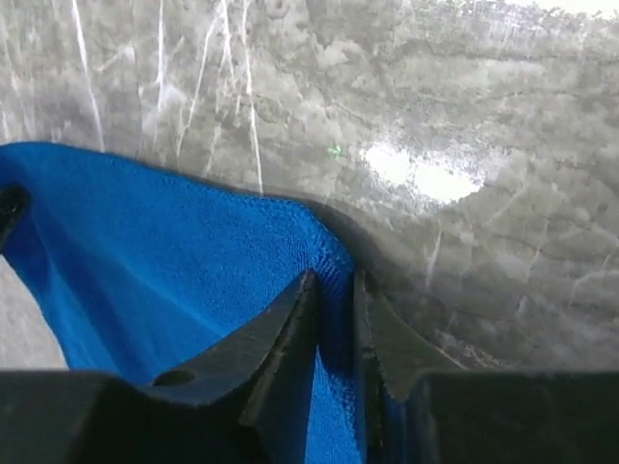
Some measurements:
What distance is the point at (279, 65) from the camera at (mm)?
147 mm from the camera.
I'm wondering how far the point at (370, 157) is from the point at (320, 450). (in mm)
Straight line: 111 mm.
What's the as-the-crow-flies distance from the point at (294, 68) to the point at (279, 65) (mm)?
~6 mm
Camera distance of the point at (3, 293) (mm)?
477 mm.
